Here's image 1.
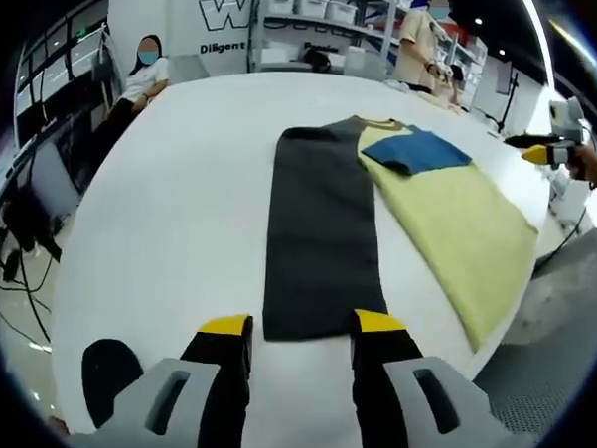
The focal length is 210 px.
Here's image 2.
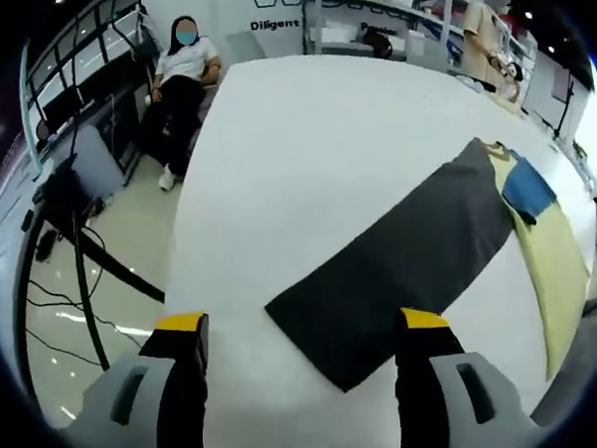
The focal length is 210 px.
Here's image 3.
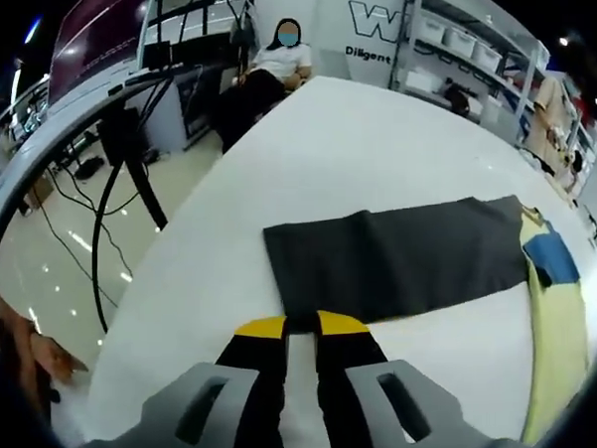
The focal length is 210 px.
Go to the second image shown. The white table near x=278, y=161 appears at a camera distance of 24.9 centimetres.
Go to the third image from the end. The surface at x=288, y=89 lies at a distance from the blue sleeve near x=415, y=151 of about 43.8 centimetres.
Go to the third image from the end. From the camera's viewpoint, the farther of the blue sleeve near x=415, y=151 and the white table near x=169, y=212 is the blue sleeve.
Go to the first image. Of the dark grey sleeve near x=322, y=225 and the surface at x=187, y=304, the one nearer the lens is the surface at x=187, y=304.
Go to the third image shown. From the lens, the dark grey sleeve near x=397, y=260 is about 16.2 centimetres away.
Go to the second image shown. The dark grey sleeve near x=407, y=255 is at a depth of 16.9 centimetres.
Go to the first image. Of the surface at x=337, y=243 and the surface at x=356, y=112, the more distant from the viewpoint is the surface at x=356, y=112.
